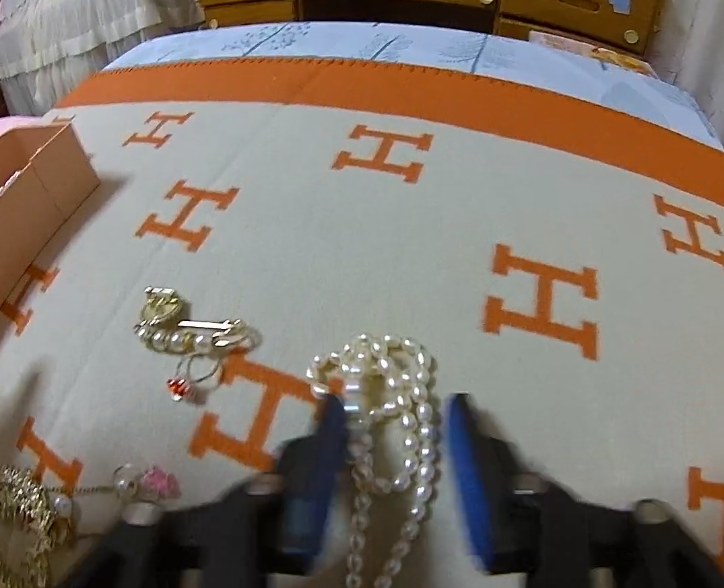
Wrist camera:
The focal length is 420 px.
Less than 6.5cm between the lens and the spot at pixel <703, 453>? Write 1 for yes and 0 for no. 0
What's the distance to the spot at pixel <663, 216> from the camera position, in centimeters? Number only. 17.2
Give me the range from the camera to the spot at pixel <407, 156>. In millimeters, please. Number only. 207
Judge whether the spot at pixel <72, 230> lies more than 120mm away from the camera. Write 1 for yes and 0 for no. 1
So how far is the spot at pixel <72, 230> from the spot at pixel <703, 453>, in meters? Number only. 0.329
